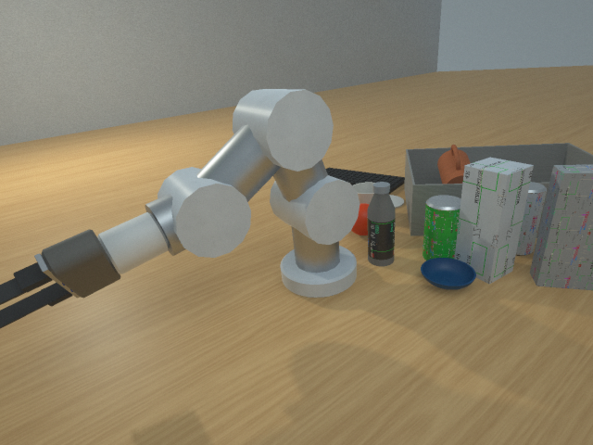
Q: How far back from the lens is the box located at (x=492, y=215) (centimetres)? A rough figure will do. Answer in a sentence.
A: The camera is separated from the box located at (x=492, y=215) by 55 cm.
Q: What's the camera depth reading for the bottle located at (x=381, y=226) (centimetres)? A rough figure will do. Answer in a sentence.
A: Looking through the camera, the bottle located at (x=381, y=226) is about 64 cm away.
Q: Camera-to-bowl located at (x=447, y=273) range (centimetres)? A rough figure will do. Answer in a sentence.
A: The z-distance from the camera to the bowl located at (x=447, y=273) is 63 cm.
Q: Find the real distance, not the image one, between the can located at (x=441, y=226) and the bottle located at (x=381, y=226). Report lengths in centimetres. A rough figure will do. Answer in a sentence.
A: The vector from the can located at (x=441, y=226) to the bottle located at (x=381, y=226) has a length of 10 cm.
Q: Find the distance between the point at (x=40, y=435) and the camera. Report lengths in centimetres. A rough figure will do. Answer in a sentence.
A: The point at (x=40, y=435) has a depth from the camera of 42 cm.
